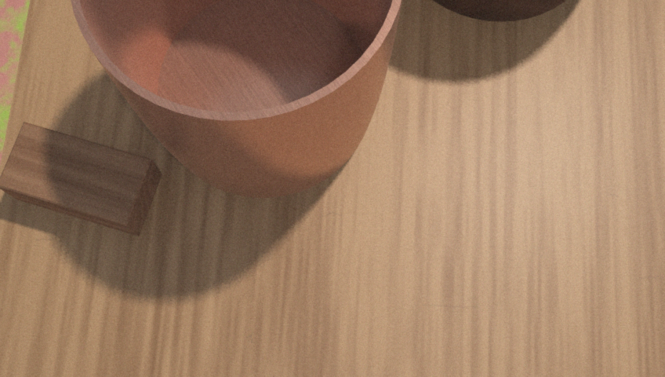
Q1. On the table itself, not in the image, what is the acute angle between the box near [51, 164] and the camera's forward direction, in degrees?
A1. 74 deg

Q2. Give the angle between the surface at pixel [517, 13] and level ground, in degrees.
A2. 80 deg

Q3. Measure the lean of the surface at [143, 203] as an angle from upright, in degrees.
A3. 0 deg

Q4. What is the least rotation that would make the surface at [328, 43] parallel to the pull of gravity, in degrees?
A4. 90 deg

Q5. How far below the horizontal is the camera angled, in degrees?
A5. 75 deg

